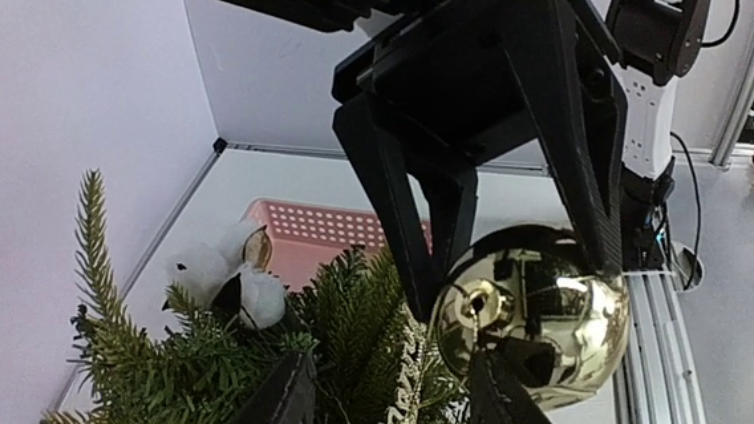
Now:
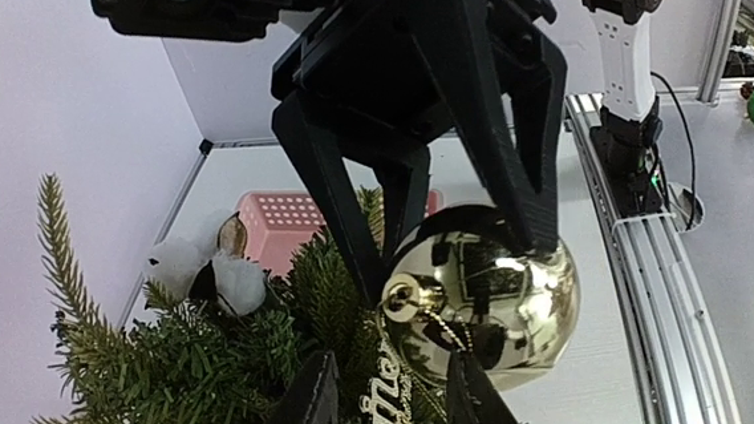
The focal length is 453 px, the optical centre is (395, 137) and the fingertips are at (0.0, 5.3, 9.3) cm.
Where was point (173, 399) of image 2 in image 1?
[194, 408]
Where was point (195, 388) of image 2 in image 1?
[216, 399]
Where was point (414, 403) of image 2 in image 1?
out of view
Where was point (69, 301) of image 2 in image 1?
[98, 298]
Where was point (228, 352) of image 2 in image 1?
[248, 366]
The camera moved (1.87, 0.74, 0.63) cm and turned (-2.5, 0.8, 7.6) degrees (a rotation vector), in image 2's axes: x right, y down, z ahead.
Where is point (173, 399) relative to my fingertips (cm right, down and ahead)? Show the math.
In image 1: (194, 408)
Lens distortion: too large to triangulate
Estimated depth ~ 13.3 cm
Right of the camera ~ -8.2 cm
Down from the camera ~ 9.6 cm
From the fingertips = (right, down, depth) - fingertips = (-8.2, 9.6, 13.3) - (0.0, 5.3, 9.3) = (-8.2, 4.3, 4.0) cm
Between the fingers? no
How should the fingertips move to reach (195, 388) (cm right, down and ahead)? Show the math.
In image 1: (216, 399)
Lens distortion: too large to triangulate
Estimated depth ~ 14.3 cm
Right of the camera ~ -7.6 cm
Down from the camera ~ 9.6 cm
From the fingertips = (right, down, depth) - fingertips = (-7.6, 9.6, 14.3) - (0.0, 5.3, 9.3) = (-7.6, 4.3, 5.0) cm
Between the fingers? no
